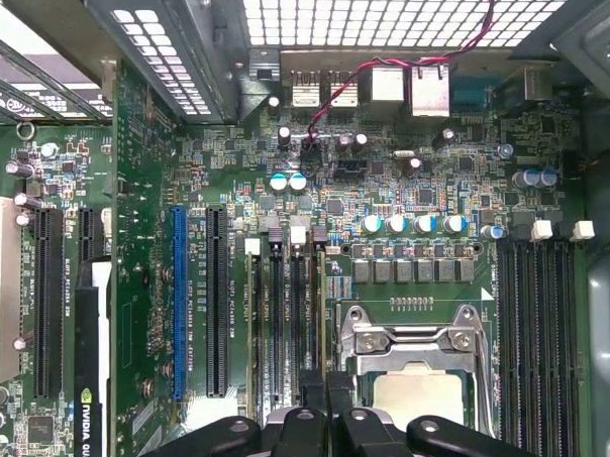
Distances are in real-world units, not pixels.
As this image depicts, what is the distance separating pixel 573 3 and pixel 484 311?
134mm

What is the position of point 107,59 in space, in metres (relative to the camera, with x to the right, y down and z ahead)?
(-0.065, -0.056, 0.130)

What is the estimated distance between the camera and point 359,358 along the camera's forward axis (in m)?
0.19

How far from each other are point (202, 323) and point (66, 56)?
4.93 inches

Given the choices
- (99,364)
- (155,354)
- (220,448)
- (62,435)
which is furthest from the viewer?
(62,435)

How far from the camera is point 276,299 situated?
19.5 cm

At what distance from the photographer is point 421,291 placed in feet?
0.66

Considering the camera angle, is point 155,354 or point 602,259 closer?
point 155,354

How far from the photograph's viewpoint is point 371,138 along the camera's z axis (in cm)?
20.3

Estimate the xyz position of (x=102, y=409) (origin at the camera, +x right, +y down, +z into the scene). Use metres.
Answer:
(-0.064, 0.057, 0.124)

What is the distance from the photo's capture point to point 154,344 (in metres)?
0.16

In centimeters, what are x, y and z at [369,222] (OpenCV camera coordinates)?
(3.1, -0.3, 19.3)

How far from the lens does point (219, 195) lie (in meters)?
0.20

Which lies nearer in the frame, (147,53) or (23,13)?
(23,13)

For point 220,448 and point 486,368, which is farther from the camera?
point 486,368

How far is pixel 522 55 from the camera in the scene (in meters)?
0.17

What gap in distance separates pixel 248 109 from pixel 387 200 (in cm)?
8.3

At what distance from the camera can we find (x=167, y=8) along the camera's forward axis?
0.343 feet

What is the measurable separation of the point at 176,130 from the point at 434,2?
12.3 centimetres

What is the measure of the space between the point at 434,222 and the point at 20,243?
7.93 inches

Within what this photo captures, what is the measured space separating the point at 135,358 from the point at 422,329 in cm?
13.0

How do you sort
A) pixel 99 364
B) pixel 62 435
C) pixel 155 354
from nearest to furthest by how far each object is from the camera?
pixel 99 364 → pixel 155 354 → pixel 62 435

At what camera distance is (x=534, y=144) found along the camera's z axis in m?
0.21
